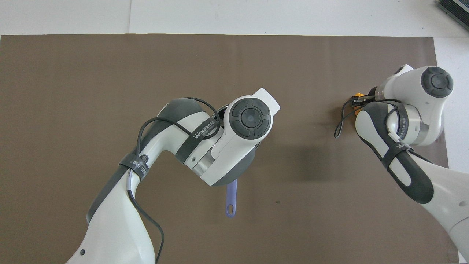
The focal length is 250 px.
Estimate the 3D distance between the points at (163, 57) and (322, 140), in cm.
64.6
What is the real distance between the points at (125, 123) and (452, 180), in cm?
88.3
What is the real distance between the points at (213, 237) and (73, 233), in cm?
45.7
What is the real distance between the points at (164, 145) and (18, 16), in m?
0.97
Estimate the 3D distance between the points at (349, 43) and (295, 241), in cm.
73.4
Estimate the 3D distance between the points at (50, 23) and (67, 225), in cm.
73.5
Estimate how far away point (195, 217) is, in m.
0.84
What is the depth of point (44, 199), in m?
0.83
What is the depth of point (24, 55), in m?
0.93
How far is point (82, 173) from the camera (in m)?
0.85
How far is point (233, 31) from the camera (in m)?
0.94
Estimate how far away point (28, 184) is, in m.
0.85
